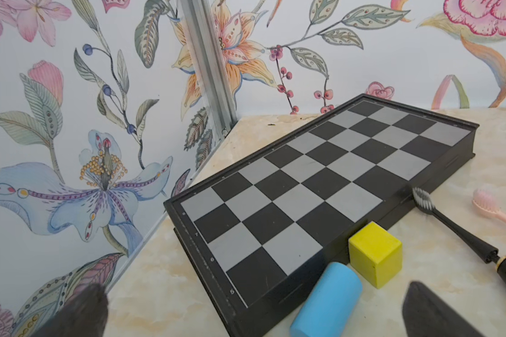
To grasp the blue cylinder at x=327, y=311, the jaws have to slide right.
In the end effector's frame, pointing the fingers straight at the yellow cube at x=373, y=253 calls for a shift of 8.8 cm right and 9.5 cm down.
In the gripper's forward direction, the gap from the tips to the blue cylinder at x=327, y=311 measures 6.8 cm.
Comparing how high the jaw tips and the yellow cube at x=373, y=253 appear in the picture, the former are lower.
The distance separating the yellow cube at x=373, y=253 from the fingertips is 16.6 cm.
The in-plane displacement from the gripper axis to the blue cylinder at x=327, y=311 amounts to 4.7 cm right and 10.8 cm down.
